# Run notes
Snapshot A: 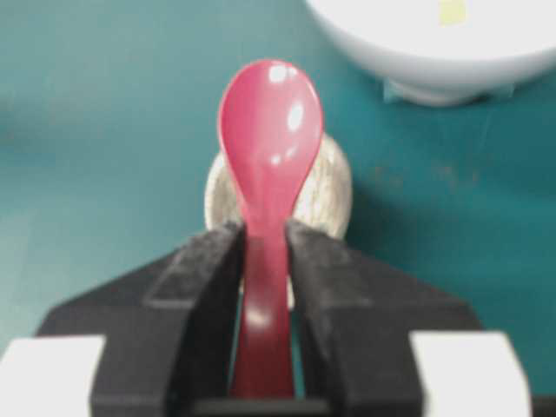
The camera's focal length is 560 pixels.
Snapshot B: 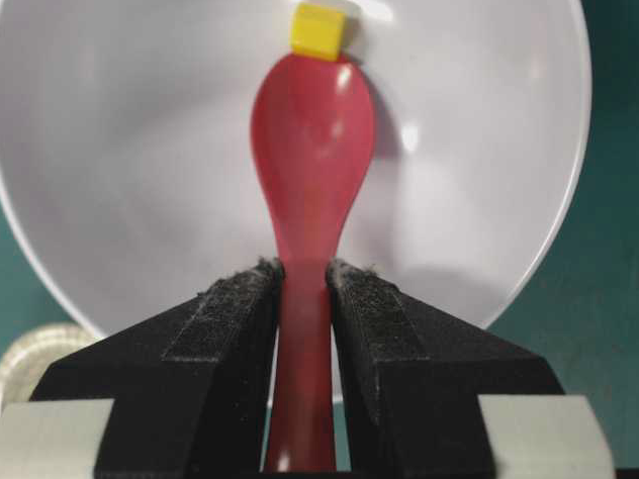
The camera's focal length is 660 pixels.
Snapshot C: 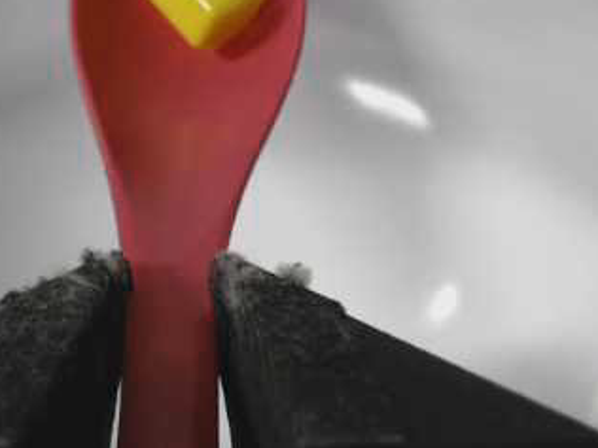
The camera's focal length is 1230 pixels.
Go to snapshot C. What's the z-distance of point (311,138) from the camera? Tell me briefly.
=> The estimated depth of point (311,138) from the camera is 25.5 cm.
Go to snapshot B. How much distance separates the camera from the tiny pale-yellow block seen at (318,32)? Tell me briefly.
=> The tiny pale-yellow block seen at (318,32) is at a depth of 19.2 cm.
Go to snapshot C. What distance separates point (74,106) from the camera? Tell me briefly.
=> From the lens, point (74,106) is about 24.8 cm away.
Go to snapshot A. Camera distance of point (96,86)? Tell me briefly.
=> The range from the camera to point (96,86) is 32.3 cm.
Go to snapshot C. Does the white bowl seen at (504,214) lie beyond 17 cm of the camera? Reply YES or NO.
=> YES
